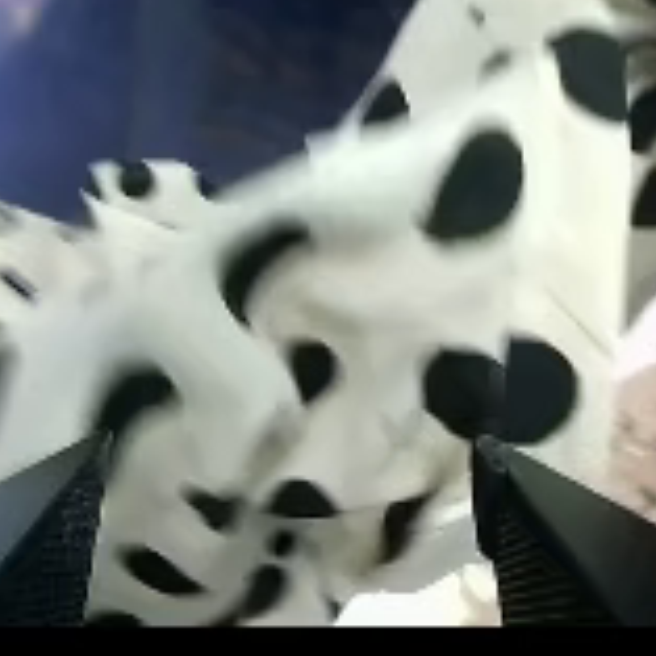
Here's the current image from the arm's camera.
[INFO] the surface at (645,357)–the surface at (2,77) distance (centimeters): 52.4
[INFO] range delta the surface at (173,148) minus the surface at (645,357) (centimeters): -11.7
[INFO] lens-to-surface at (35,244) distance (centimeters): 59.6
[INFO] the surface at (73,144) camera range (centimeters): 64.6
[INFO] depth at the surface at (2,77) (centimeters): 64.4
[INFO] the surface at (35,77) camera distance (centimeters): 65.7
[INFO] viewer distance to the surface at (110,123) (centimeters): 66.9
